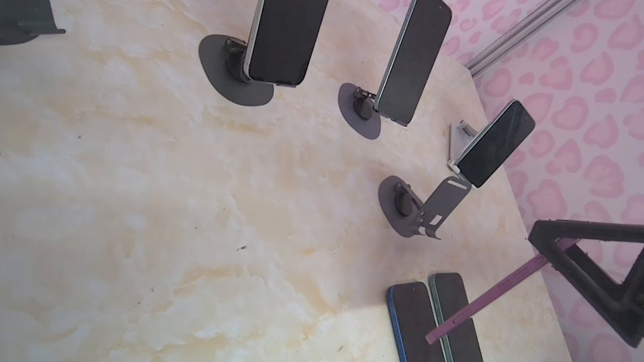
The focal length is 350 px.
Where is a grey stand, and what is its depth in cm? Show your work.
Position in the image: (415, 218)
Edge pixels: (380, 207), (455, 207)
Size in the image = 455 - 380 = 75 px
Real size: about 9.6 cm
Distance from the camera = focal length * real size / size in the image = 350 * 9.6 / 75 = 44.8 cm
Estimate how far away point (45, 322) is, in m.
0.212
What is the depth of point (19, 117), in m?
0.240
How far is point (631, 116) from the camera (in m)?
0.709
